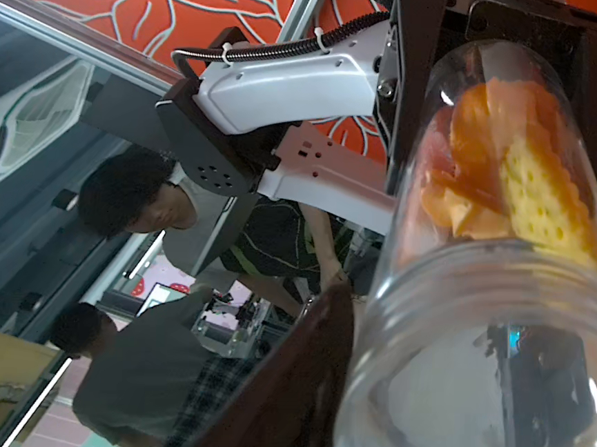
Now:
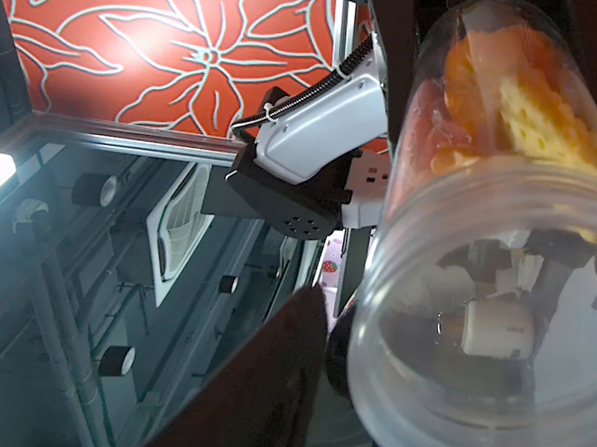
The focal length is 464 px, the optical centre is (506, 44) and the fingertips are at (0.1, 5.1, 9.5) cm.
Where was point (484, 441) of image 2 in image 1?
out of view
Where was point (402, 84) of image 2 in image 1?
[415, 105]
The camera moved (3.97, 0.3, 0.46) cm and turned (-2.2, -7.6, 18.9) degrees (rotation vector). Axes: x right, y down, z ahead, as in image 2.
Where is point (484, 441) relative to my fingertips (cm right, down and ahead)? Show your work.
In image 1: out of view, so can't triangulate
Estimated depth ~ 8.4 cm
Right of the camera ~ -0.4 cm
Down from the camera ~ 6.7 cm
Offset = (right, down, depth) - fingertips = (-0.4, 6.7, 8.4) - (0.1, 5.1, 9.5) = (-0.5, 1.6, -1.1) cm
Between the fingers? yes
